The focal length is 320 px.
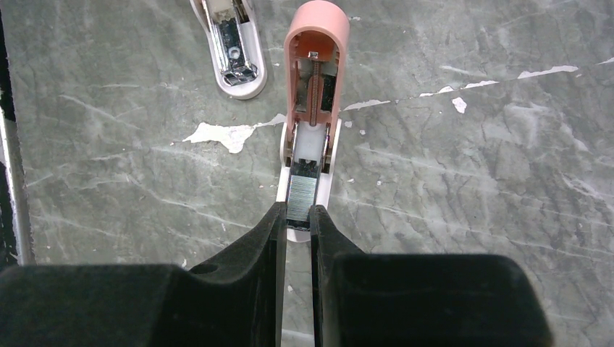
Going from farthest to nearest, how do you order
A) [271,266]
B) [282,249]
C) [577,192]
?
[577,192] → [282,249] → [271,266]

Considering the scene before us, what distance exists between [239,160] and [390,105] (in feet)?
0.291

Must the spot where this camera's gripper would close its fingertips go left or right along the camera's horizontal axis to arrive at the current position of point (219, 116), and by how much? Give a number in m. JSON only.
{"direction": "left", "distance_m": 0.047}

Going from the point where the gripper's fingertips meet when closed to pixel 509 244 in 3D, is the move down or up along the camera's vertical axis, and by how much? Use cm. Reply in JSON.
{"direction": "down", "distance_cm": 2.0}

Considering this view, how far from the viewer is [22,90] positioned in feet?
0.612

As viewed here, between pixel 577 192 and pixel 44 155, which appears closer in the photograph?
pixel 577 192

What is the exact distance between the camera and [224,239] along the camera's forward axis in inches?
6.92

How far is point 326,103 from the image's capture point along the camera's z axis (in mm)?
137

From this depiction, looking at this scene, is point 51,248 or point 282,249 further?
point 51,248

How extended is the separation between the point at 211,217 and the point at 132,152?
6.0 cm

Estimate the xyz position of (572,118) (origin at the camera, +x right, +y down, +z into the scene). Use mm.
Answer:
(137, -28, 164)

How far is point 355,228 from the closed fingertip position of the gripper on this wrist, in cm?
3.8

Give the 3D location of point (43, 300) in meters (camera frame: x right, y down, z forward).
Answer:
(-0.027, 0.013, 0.031)

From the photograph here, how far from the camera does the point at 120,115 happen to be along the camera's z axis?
18.1 centimetres

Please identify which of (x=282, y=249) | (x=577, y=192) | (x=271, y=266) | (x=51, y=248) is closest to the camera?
(x=271, y=266)

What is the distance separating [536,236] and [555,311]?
1.59 inches

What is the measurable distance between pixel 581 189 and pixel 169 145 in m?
0.225

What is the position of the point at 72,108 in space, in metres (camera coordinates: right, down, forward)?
(-0.142, -0.037, 0.184)

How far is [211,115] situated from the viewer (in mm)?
178

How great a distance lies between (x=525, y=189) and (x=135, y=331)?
0.187m

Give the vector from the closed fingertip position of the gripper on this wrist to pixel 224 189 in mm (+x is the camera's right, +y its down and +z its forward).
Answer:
(-44, -9, 27)

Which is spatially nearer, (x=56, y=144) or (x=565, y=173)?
(x=565, y=173)

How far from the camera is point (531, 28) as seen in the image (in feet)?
0.544

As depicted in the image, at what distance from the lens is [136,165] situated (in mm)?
180

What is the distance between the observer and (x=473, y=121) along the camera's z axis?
0.549 feet

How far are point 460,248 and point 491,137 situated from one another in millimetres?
61

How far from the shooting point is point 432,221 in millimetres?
168
